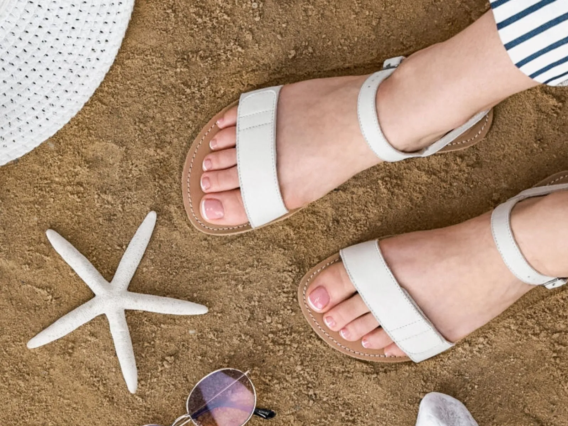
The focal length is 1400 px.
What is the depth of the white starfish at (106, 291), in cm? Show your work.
Edge pixels: (154, 212), (28, 347)
Physical size ≈ 13.9 cm
Size in pixels = sqrt((154 - 28)^2 + (347 - 212)^2) = 185 px
Depth = focal length * physical size / size in pixels = 1400 * 13.9 / 185 = 105.2 cm
